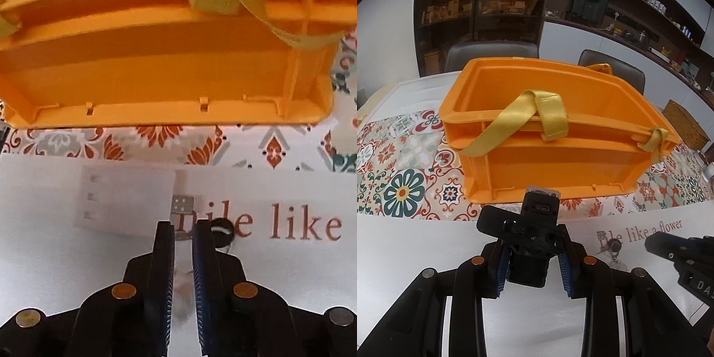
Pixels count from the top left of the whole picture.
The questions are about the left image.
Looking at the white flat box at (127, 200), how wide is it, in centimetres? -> 4.8 cm.
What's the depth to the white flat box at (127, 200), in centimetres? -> 21.5 cm.
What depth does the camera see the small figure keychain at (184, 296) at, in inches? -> 7.8 in.
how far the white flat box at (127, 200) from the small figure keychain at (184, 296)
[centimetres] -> 7.8 cm.
